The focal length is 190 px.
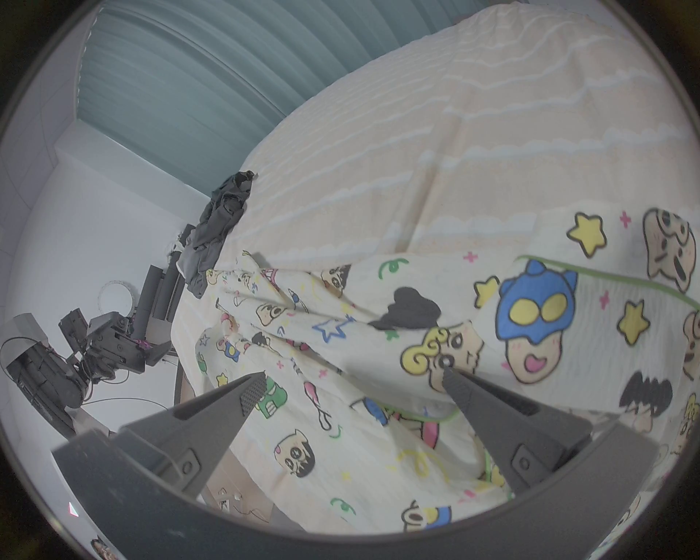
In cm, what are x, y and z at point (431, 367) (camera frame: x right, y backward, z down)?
(4.6, -9.7, 5.0)

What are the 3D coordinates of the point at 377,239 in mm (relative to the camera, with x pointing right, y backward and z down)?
(23, -158, -34)

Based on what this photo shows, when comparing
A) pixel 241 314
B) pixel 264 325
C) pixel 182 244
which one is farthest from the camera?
pixel 182 244

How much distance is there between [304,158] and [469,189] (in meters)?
0.369

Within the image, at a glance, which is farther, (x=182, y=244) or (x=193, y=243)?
(x=182, y=244)

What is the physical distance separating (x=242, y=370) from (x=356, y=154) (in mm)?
332

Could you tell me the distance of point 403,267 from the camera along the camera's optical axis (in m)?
0.129

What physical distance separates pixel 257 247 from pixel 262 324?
0.637 feet

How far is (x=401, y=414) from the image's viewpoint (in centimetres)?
9.6

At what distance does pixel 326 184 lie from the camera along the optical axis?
253 millimetres

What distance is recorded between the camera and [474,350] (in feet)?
0.280

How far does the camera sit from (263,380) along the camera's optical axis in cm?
8.5

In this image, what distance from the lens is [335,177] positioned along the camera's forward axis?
248 mm

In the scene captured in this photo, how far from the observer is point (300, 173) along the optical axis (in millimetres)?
340

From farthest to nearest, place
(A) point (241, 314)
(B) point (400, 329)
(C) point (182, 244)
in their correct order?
(C) point (182, 244) → (A) point (241, 314) → (B) point (400, 329)

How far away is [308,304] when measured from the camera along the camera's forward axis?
17.8cm

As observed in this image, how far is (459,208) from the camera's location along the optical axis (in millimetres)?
118

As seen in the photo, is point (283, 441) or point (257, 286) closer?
point (283, 441)

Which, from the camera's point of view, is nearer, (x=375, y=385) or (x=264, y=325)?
(x=375, y=385)

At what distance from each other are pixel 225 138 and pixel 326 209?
188.1cm

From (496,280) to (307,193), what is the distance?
0.912 ft

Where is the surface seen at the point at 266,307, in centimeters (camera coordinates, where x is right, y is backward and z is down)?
(-8.7, -18.6, 2.8)

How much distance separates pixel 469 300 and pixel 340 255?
4.75 inches
